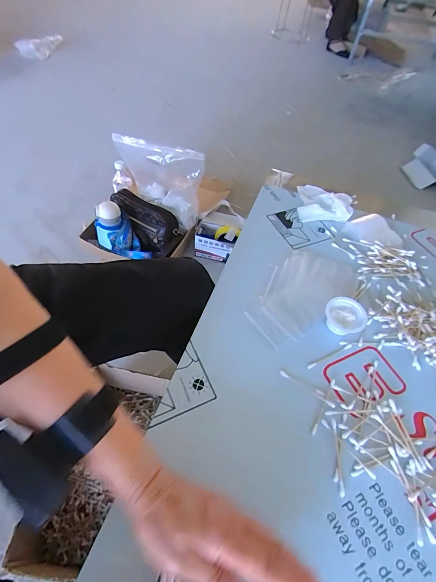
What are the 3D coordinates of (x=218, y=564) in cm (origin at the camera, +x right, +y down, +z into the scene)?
(0.1, 20.1, 22.3)

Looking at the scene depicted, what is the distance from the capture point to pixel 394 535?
296 mm

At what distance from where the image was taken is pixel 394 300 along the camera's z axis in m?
0.44

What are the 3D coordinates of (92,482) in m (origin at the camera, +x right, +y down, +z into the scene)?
(-0.252, 0.383, 0.611)

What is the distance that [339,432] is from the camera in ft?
1.13

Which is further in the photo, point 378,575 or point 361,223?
point 361,223

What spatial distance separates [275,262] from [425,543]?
367mm

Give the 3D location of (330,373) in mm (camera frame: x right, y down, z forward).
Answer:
(144, 105, 388)

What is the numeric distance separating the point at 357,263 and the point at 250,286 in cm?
19.0

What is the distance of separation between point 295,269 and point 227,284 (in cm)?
11.4

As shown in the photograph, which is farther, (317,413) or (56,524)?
(56,524)

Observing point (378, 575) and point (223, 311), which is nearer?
point (378, 575)

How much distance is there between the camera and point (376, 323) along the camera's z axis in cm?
42.9

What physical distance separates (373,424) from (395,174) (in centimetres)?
154.1

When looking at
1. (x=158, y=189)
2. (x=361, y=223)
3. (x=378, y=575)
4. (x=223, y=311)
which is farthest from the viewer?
(x=158, y=189)

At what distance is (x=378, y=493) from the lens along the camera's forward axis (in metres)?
0.32

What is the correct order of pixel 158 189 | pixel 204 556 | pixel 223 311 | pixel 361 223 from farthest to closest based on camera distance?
pixel 158 189
pixel 361 223
pixel 223 311
pixel 204 556

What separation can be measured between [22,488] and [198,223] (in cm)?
93.4

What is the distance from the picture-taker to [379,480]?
12.64 inches

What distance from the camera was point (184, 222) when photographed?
103.6 centimetres

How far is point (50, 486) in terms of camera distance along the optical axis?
0.717 ft

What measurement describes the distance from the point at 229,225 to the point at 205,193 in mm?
339

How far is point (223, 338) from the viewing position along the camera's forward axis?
40.6 cm
